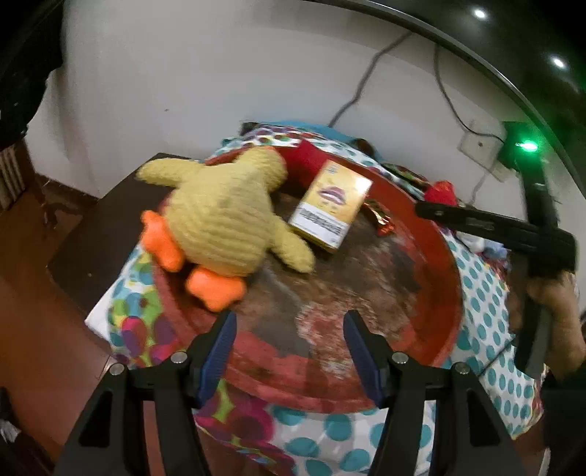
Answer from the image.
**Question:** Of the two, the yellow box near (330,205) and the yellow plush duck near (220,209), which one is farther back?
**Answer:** Probably the yellow box.

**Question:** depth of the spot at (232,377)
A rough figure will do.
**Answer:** It's 4 inches away.

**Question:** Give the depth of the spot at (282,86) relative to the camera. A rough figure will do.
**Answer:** It's about 15 inches away.

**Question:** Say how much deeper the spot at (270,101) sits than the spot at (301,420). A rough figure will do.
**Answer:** The spot at (270,101) is farther by 11 inches.

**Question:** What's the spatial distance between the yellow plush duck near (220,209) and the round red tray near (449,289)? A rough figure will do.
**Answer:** The distance is about 9 inches.

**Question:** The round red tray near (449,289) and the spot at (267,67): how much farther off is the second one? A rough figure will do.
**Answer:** I'd say 6 inches.

